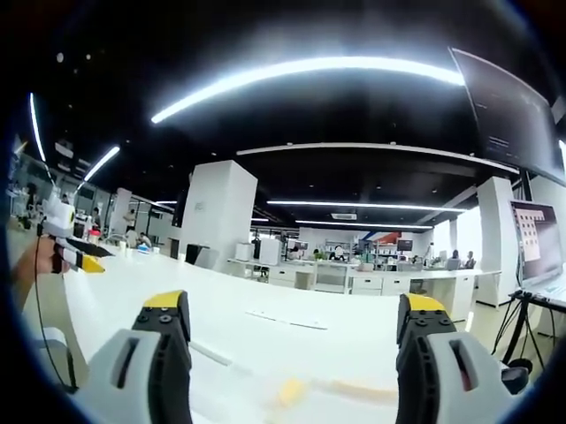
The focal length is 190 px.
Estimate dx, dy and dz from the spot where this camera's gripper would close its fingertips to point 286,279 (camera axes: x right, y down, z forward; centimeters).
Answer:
(-10.4, 84.2, 241.5)

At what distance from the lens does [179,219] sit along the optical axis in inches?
140.62

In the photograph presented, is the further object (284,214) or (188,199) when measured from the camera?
(284,214)

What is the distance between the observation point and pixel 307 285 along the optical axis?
102.05 inches

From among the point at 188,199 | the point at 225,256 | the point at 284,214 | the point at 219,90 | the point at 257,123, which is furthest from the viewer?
the point at 284,214

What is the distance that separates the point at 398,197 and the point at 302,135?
3.126 m

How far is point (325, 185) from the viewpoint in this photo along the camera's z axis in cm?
433.5

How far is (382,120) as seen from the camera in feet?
6.931

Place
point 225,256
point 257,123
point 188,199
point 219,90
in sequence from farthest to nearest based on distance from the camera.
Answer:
point 188,199 → point 225,256 → point 257,123 → point 219,90

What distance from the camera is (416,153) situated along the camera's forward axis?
8.257 ft

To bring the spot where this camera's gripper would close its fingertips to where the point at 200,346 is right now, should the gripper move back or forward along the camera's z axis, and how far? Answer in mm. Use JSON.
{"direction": "forward", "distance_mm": 169}

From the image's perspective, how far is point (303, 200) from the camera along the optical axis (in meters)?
5.316

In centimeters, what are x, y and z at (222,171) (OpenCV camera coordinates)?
(-137.1, -86.9, 340.4)

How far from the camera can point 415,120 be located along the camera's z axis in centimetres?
191.6

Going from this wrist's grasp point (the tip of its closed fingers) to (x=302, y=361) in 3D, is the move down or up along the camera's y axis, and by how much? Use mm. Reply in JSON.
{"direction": "down", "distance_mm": 257}

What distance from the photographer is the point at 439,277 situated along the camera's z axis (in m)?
1.944

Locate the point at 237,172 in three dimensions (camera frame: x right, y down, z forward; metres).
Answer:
(-1.105, -0.874, 3.566)

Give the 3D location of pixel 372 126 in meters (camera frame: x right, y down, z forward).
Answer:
(1.142, -1.279, 2.275)

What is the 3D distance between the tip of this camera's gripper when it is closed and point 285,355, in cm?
33.0

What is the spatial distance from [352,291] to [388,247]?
3.749m

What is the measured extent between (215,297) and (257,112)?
7.912 feet

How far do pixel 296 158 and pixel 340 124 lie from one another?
46.45 inches

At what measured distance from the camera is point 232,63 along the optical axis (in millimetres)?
1423

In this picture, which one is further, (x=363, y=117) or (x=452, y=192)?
(x=452, y=192)

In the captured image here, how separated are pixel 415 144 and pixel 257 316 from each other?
10.259 ft

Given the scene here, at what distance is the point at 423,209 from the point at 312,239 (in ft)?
11.929

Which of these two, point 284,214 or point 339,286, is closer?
point 339,286
